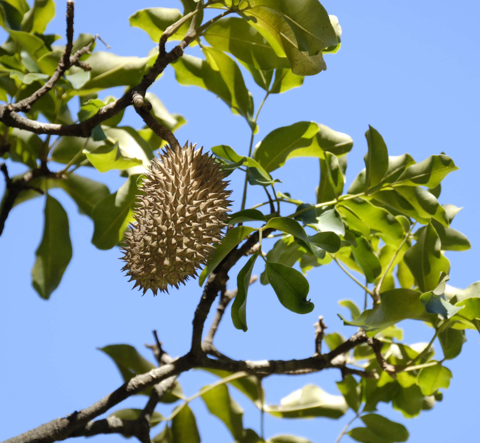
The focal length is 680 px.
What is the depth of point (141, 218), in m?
0.519
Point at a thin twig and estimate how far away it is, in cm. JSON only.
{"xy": [351, 275], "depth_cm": 62.3}
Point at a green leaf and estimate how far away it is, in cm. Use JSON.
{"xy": [52, 250], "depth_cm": 66.7}
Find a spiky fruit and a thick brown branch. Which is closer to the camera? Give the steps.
Spiky fruit: at (175, 219), depth ≈ 50.9 cm
Thick brown branch: at (217, 286), depth ≈ 57.4 cm
Depths: 50.9 < 57.4
Answer: spiky fruit
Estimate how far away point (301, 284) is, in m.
0.501
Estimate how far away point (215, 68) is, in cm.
61.4
